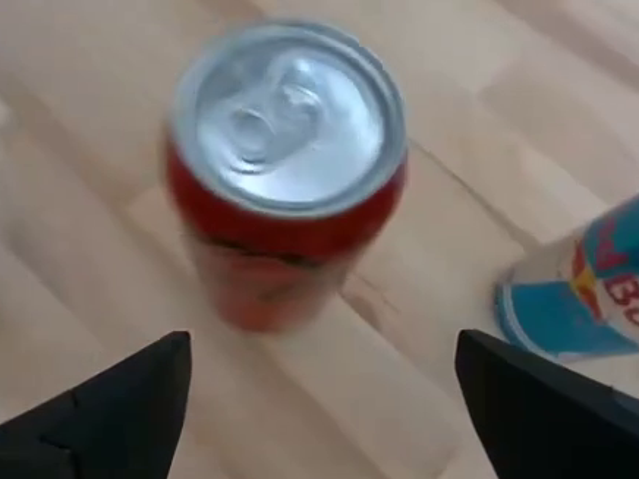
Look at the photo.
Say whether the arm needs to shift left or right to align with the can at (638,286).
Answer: Right
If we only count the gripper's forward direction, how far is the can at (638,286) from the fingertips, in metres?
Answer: 0.038m
